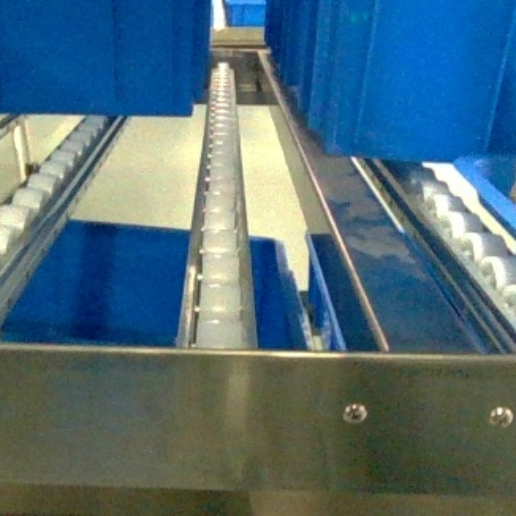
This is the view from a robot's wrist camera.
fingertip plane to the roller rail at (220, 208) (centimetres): 31.6
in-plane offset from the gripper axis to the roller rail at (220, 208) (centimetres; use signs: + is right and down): -0.3, 18.9
